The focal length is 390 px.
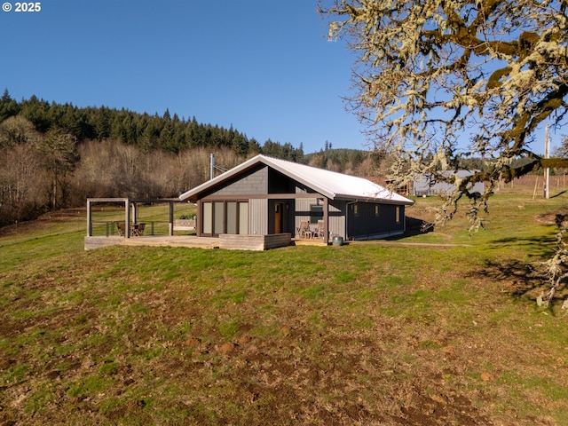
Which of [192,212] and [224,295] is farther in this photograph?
[192,212]

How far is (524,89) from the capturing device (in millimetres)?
6457

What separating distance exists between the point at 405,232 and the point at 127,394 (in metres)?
26.7

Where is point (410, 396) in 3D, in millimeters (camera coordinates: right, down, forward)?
(2113, 3062, 6441)

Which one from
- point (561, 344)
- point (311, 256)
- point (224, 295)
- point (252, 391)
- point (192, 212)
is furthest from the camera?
point (192, 212)

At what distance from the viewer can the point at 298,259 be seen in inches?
606

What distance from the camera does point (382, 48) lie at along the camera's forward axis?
809cm

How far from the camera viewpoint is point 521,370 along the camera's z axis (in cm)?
707

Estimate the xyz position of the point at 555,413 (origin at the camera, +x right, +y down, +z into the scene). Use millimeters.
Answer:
(4149, 3062, 5898)

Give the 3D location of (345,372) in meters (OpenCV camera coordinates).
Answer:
(1.16, 3.00, 7.26)

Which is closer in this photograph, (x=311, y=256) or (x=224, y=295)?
(x=224, y=295)

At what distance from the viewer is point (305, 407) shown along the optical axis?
20.4 feet

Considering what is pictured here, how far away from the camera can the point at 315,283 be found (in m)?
12.3

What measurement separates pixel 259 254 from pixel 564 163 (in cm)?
1175

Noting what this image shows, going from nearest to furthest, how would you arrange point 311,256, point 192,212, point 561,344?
point 561,344 < point 311,256 < point 192,212

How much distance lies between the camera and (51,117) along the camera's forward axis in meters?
77.2

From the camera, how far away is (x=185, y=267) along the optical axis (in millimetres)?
14969

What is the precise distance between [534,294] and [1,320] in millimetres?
15001

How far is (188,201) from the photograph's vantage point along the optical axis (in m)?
25.1

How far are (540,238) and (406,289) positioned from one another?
44.7 ft

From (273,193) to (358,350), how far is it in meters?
14.8

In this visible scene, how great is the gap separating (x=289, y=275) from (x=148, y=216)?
35.8m

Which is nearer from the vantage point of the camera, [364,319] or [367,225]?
[364,319]
